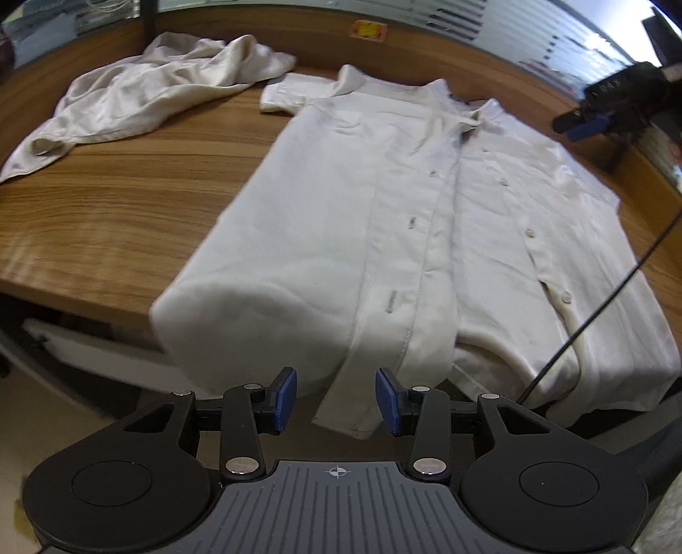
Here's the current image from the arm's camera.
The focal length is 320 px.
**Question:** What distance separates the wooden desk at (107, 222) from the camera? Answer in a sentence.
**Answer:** The wooden desk at (107, 222) is at a depth of 7.9in.

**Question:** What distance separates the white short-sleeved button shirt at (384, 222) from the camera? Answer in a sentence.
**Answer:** The white short-sleeved button shirt at (384, 222) is at a depth of 9.7in.

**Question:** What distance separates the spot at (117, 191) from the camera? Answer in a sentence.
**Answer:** The spot at (117, 191) is at a depth of 8.9in.

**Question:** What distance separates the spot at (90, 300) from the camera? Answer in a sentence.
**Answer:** The spot at (90, 300) is at a depth of 6.2in.

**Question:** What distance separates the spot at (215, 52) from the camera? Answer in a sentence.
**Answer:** The spot at (215, 52) is at a depth of 16.5in.

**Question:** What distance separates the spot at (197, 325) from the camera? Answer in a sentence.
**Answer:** The spot at (197, 325) is at a depth of 6.3in.

